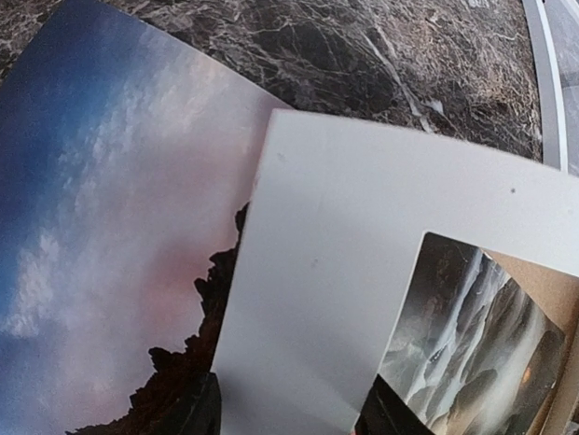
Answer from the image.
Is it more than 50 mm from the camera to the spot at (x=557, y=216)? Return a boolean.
true

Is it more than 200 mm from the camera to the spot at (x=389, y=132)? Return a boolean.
false

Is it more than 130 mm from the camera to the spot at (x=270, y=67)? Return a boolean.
false

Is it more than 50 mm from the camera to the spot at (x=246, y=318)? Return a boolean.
true

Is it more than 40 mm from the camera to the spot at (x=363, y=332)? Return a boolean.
true

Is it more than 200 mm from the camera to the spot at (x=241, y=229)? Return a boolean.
false

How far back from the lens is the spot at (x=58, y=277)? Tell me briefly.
The spot at (x=58, y=277) has a depth from the camera of 80 mm.

